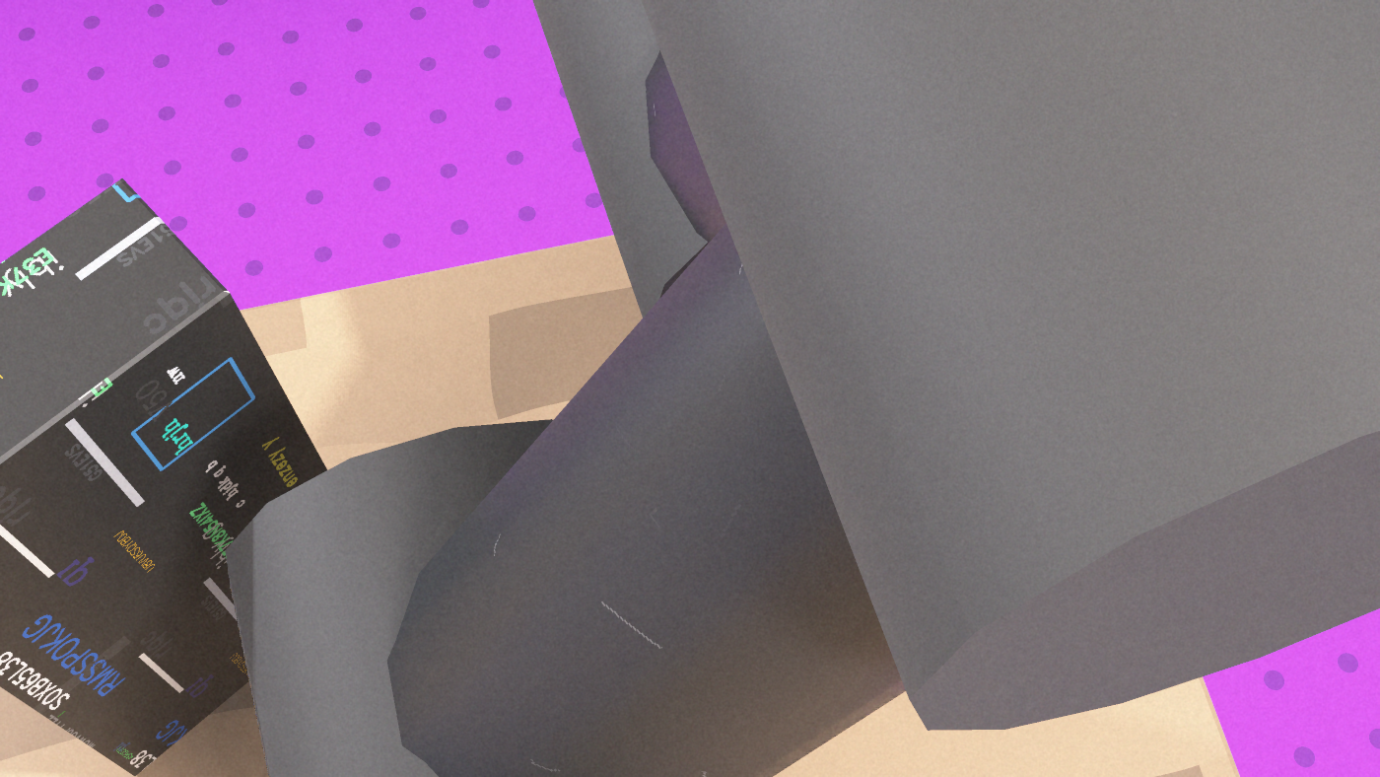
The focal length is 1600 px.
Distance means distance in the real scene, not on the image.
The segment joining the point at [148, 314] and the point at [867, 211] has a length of 0.195 m.
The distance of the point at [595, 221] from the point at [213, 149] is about 0.333 m.
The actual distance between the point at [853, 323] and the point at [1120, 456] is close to 0.035 m.
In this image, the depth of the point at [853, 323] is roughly 0.170 m.
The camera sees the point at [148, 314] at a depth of 0.317 m.
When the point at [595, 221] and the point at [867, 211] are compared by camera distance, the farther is the point at [595, 221].
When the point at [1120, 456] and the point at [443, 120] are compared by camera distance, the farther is the point at [443, 120].
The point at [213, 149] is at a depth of 1.353 m.
